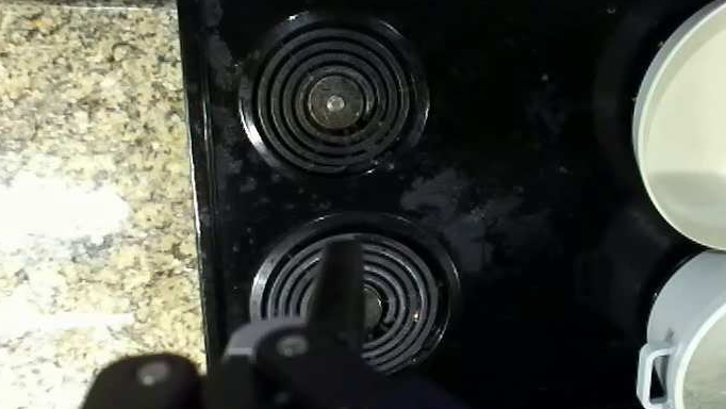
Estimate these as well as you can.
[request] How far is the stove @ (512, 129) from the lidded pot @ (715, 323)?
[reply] around 291 millimeters
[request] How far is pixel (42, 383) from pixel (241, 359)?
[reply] around 875 millimeters
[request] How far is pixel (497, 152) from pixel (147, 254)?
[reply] around 387 millimeters
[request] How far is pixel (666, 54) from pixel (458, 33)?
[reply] around 208 millimeters
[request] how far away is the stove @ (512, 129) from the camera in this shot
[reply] around 800 millimeters
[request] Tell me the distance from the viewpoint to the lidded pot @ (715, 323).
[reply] around 781 millimeters
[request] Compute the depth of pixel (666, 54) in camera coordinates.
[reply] around 746 millimeters
